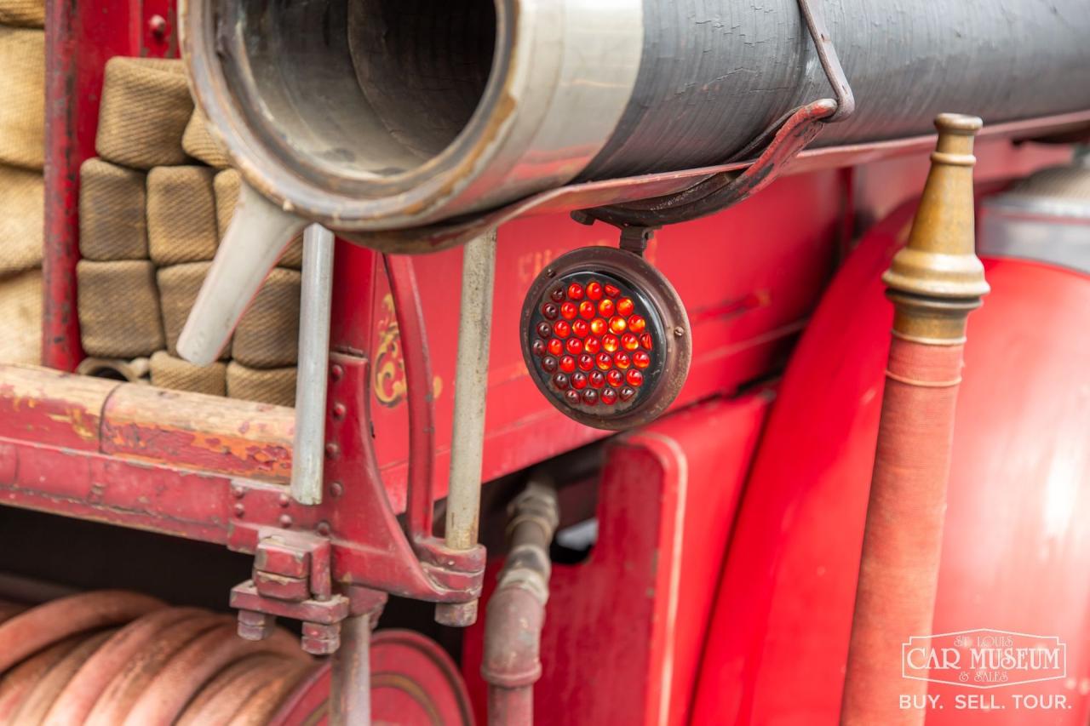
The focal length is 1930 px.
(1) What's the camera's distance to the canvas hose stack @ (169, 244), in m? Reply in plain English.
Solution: The camera sees the canvas hose stack @ (169, 244) at a depth of 1.59 metres.
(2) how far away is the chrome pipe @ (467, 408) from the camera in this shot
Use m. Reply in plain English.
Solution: From where the picture was taken, the chrome pipe @ (467, 408) is about 1.44 metres away.
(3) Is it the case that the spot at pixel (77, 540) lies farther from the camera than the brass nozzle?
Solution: yes
